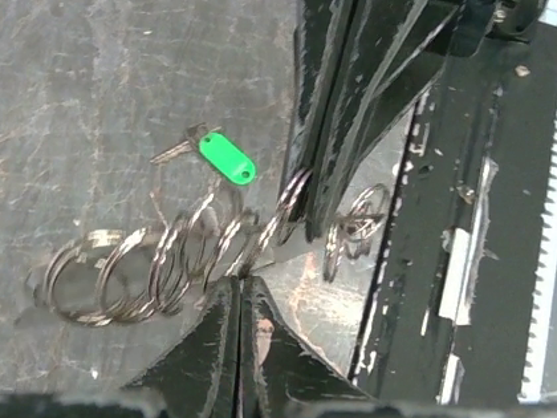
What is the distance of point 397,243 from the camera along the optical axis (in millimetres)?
427

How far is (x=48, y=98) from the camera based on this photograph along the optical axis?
16.85 inches

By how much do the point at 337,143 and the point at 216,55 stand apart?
337 millimetres

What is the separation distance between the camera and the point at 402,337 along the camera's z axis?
0.402 m

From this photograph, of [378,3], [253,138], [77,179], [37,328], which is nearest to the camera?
[378,3]

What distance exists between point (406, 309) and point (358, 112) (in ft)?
0.943

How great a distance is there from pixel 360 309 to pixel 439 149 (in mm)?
148

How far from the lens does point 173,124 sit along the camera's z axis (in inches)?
17.15

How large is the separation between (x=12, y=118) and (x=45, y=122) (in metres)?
0.025

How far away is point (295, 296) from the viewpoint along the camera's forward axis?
1.319 feet

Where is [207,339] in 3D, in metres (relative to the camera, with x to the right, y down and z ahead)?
(-0.013, 0.023, 0.101)

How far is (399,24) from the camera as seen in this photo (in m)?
0.140

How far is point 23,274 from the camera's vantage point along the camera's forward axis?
0.380 m

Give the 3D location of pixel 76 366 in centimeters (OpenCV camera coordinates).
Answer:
(-13.2, 10.3, 36.4)

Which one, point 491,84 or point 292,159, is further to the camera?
point 491,84

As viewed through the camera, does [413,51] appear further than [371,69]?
Yes

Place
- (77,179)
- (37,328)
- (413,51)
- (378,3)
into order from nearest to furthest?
(378,3) < (413,51) < (37,328) < (77,179)

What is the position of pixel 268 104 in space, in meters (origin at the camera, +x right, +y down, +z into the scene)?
(-0.009, -0.082, 0.453)

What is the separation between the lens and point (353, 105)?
0.482 ft

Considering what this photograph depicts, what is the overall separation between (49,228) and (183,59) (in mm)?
170

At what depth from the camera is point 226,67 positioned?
460 millimetres

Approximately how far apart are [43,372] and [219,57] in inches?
10.64

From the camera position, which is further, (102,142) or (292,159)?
(102,142)
